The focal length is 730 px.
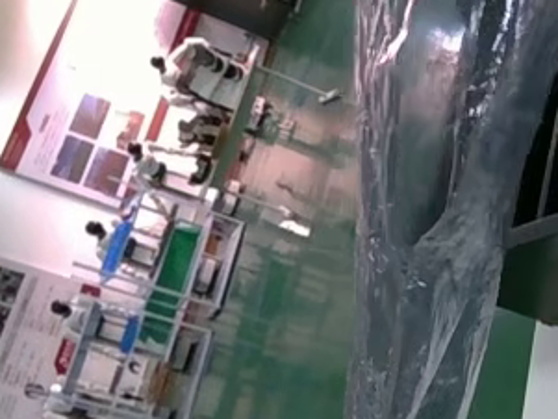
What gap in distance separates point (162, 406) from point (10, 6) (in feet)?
13.817

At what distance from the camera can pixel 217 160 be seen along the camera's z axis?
4863mm

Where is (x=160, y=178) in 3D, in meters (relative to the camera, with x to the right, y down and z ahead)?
(-1.078, -0.274, 6.802)

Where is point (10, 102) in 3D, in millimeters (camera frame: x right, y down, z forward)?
(-2574, -1018, 7230)

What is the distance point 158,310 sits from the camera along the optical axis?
639.5 centimetres

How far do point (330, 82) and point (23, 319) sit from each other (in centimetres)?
363.3

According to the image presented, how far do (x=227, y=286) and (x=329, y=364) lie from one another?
3175mm

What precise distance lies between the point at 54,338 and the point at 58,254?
0.779 m

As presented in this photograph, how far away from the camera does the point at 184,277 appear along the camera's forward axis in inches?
252.59

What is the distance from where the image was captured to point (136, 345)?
6367 millimetres

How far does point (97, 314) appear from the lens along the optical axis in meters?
6.422

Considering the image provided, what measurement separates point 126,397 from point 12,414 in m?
1.091

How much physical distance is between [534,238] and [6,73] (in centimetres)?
751.6

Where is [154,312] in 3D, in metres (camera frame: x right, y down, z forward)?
(-1.070, 0.898, 6.388)

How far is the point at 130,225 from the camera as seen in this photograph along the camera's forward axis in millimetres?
6664

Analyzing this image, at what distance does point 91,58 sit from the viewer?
7.450 metres

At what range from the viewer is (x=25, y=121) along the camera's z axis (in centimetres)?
720.3

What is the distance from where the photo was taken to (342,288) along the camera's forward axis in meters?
3.693
